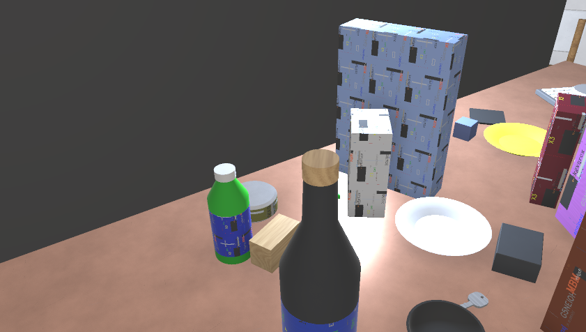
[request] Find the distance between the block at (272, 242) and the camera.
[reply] Roughly 66.2 cm from the viewpoint.
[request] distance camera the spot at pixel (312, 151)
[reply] The spot at pixel (312, 151) sits about 37.1 cm away.
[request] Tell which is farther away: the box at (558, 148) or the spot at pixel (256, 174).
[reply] The spot at pixel (256, 174) sits farther back.
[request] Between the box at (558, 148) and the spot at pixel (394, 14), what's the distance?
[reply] Around 46.2 cm, point to point.
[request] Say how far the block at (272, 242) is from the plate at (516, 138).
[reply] They're about 64.1 cm apart.
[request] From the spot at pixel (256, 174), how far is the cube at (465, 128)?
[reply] Straight line: 46.5 cm.
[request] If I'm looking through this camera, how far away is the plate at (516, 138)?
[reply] Approximately 99.4 cm.
